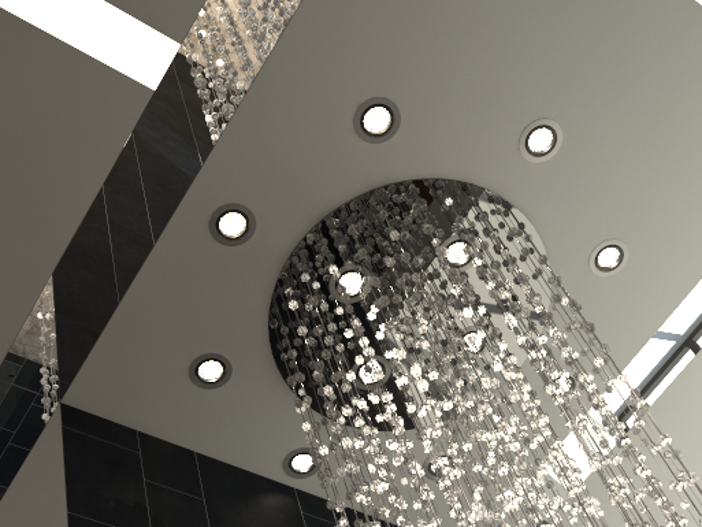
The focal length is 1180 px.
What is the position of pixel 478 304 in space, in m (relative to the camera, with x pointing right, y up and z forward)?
(0.54, -0.18, 5.02)

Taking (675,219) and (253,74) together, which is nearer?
(253,74)

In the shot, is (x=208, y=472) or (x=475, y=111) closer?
(x=475, y=111)

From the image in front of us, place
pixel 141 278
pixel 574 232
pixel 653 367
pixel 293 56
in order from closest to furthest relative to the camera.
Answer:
pixel 293 56 → pixel 141 278 → pixel 574 232 → pixel 653 367

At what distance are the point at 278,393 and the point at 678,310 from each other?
1957mm

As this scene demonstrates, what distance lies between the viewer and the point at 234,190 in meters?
4.85

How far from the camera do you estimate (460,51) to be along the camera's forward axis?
4773mm

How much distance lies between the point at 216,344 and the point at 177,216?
0.63m

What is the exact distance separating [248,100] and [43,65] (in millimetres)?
746

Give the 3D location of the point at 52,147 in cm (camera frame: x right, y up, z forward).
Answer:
(-111, 41, 461)

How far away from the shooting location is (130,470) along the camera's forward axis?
5.02m

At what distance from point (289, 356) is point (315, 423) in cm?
49

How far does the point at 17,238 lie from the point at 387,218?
4.88 feet

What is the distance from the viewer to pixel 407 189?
16.4 feet

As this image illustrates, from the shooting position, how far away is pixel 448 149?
16.3ft

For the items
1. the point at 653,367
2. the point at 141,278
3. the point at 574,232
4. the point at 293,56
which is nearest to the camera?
the point at 293,56

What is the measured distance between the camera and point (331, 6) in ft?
15.0

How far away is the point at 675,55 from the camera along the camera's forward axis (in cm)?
498

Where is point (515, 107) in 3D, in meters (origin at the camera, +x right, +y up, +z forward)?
(0.67, 0.62, 4.94)

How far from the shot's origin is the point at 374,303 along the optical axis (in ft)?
15.2

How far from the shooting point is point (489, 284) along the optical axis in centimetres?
489

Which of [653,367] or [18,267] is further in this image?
[653,367]

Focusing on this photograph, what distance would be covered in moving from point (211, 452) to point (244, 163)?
1.44m
